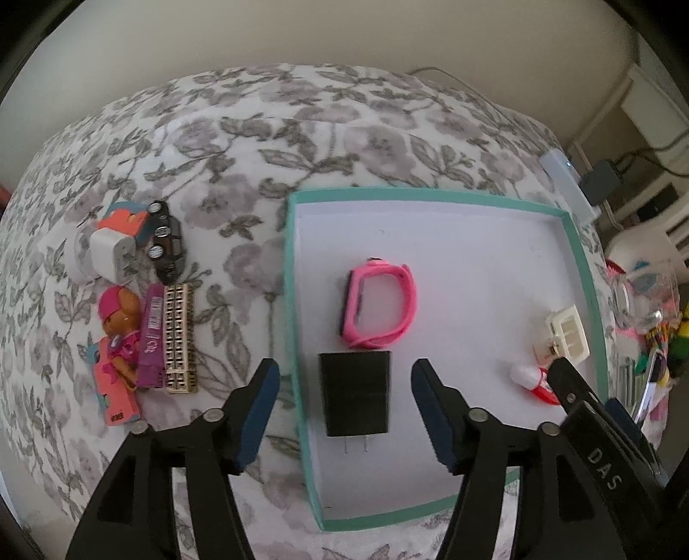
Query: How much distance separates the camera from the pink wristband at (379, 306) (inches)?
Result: ~7.3 in
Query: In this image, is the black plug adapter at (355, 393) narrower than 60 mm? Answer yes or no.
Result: Yes
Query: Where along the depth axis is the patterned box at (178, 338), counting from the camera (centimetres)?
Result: ~15.9 cm
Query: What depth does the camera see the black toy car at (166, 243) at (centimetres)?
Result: ~16.4 cm
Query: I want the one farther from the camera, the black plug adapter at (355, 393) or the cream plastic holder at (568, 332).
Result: The cream plastic holder
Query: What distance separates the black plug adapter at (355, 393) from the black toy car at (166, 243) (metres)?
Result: ~0.170 m
